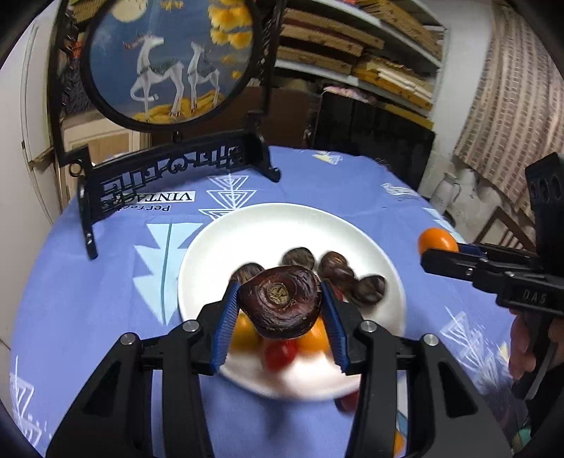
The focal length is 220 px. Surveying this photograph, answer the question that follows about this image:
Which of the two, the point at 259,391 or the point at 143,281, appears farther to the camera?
the point at 143,281

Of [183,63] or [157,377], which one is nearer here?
[157,377]

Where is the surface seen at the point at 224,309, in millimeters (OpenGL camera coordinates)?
(-24, -35, -90)

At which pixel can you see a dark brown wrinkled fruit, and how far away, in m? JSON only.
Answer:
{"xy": [281, 302], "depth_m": 0.106}

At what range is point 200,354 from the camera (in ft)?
0.208

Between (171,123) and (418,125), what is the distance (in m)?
1.534

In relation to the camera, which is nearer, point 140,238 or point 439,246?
point 439,246

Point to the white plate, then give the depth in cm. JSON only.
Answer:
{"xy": [267, 229], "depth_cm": 30.4}

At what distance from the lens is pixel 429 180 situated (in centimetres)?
135.4

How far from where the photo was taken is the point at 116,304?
0.185 metres

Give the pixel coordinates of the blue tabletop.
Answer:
(88,299)

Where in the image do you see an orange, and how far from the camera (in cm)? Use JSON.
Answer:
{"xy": [436, 240], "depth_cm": 13.1}

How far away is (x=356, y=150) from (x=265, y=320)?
1.292m

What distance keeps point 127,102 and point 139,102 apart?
2.1 cm

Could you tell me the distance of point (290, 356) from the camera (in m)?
0.165

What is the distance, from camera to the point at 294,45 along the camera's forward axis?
2.708 ft

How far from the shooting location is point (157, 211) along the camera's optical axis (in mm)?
314

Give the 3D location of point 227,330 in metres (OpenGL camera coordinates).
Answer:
(-0.023, -0.044, -0.087)

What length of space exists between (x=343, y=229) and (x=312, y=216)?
50 mm

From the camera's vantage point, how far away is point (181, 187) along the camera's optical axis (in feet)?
1.234

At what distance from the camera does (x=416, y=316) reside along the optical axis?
0.244 m
